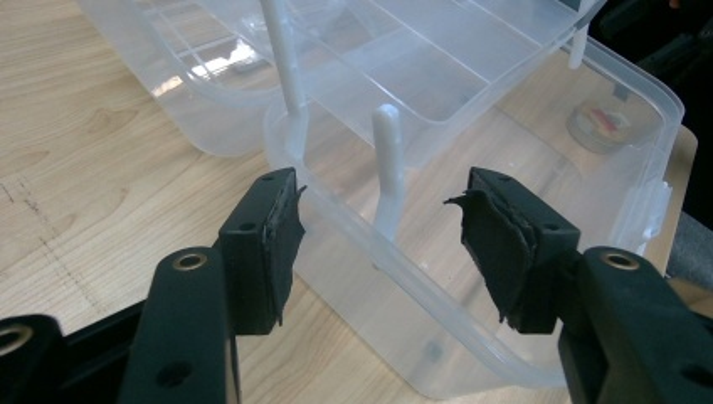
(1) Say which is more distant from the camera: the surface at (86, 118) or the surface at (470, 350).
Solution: The surface at (86, 118)
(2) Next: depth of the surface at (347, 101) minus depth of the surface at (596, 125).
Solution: Around -229 mm
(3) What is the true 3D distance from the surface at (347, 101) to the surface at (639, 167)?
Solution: Around 238 mm
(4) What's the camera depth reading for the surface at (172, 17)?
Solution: Around 366 mm
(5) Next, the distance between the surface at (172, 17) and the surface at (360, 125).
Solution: Around 322 mm
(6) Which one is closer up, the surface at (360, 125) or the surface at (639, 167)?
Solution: The surface at (360, 125)
